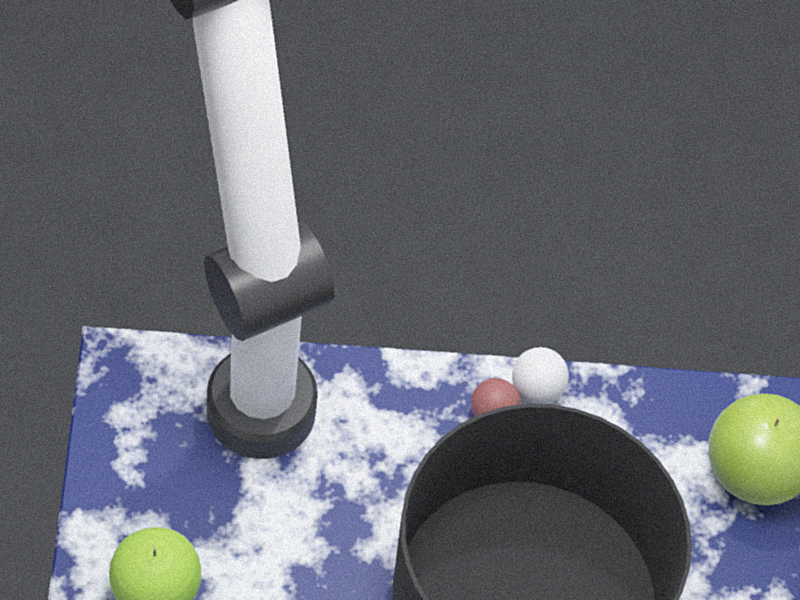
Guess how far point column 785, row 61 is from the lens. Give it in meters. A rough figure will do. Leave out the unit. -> 2.9
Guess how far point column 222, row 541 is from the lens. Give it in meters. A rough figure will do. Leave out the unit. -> 1.7
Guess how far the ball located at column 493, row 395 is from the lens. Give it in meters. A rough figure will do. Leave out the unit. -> 1.7
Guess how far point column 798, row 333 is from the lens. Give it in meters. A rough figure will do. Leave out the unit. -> 2.6
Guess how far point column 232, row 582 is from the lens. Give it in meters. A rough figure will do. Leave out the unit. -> 1.7
